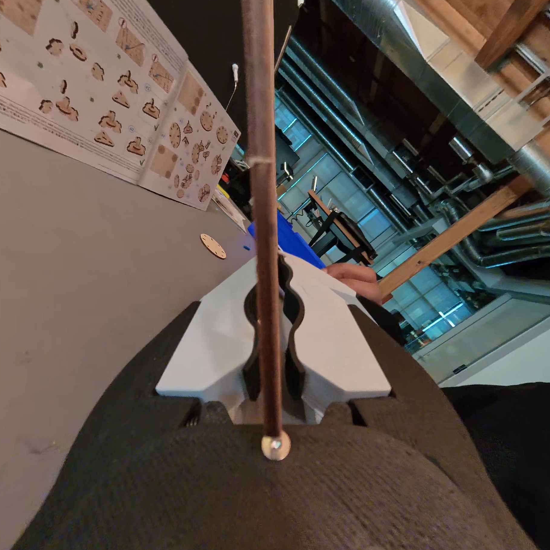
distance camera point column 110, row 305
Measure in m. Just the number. 0.165
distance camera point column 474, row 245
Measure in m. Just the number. 3.622
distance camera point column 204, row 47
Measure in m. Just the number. 0.344
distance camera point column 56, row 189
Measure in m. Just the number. 0.205
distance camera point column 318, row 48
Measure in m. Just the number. 4.469
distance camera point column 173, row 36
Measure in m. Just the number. 0.281
